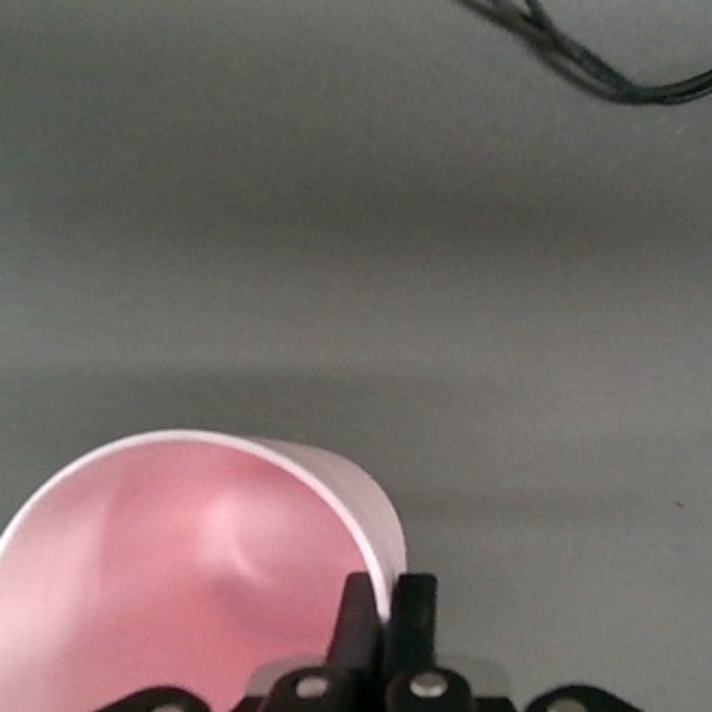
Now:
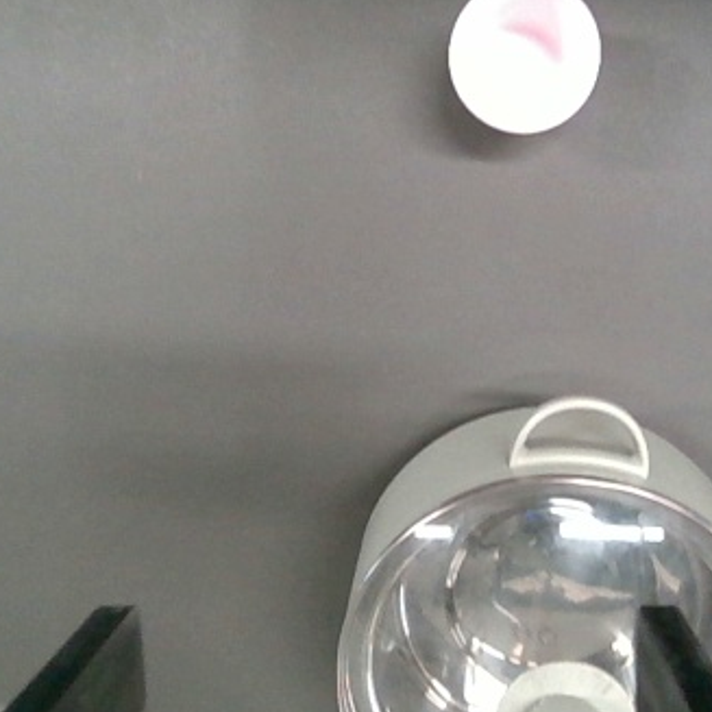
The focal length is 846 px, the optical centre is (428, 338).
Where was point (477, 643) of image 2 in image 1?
out of view
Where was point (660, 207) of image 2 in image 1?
[502, 595]
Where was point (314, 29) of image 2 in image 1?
out of view
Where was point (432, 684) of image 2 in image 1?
out of view
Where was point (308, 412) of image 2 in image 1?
out of view
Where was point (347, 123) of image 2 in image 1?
hidden
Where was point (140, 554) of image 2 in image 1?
out of view
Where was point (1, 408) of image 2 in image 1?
out of view
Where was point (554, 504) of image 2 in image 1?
out of view
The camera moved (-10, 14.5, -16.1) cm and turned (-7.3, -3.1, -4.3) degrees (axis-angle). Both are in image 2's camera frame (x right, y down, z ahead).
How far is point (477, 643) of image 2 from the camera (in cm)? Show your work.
Match in image 1: out of view, so can't triangulate
Depth ≈ 56.0 cm
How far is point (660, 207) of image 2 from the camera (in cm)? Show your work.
Match in image 1: (502, 595)
Lens distortion: small
With the camera's turn undone = (502, 595) rotated by (7.3, 3.1, 4.3) degrees = (530, 489)
Shift in y = 489 - 207 = 282 px
Pixels from centre = 489 - 338 = 151 px
Depth = (focal length * move down - pixels from centre * move ahead) / shift = (846 * 14.5 - 151 * (-16.1)) / 282 = (12267 - (-2431.1)) / 282 = 14698.1 / 282 = 52.1 cm
